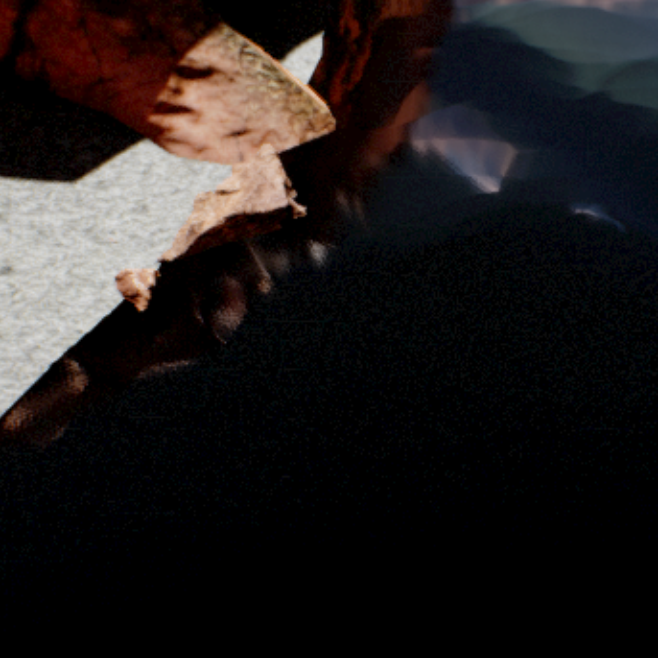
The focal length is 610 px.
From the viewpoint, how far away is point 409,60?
1570 cm

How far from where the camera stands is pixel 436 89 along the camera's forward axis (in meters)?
14.6

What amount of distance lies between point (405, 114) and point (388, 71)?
83.9 inches

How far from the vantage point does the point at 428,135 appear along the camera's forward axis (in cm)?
1328

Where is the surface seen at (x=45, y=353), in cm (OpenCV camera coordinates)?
(-409, 36, 1018)

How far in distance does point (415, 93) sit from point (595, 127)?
439 centimetres

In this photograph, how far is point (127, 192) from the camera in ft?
39.9

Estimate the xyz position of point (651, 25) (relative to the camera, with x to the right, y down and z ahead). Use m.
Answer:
(9.26, -8.67, 15.95)

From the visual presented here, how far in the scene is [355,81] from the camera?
49.9ft

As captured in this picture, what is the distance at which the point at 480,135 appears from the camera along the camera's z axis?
13.1m

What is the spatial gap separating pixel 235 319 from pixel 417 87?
8.20 m

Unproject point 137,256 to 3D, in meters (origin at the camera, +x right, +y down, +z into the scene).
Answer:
(-3.16, -1.27, 11.42)

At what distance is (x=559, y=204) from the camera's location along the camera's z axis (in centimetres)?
1121

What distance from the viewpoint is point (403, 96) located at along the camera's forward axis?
14.5 m

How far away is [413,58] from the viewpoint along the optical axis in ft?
51.6
